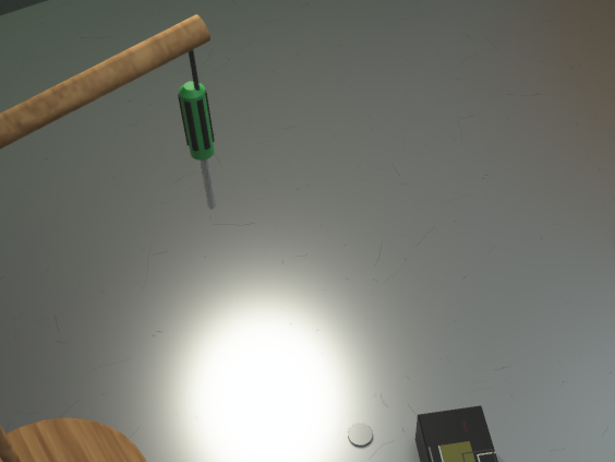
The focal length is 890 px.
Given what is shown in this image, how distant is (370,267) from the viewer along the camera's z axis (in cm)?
75.5

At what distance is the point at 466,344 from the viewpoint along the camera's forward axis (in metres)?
0.698

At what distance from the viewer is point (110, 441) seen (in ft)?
2.094

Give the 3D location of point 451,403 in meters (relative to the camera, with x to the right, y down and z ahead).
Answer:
(0.108, 0.129, 0.663)

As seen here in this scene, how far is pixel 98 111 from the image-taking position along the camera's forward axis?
906 millimetres

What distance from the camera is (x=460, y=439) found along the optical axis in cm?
60.2

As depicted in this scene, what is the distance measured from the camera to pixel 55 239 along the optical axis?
79.0 centimetres

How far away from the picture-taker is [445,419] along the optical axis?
0.612 m

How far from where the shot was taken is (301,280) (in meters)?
0.748

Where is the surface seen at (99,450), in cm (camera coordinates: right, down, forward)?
(-14.7, 15.5, 63.4)

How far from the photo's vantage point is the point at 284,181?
82.8 cm

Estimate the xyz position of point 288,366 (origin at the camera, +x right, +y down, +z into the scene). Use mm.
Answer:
(-15, 105, 691)
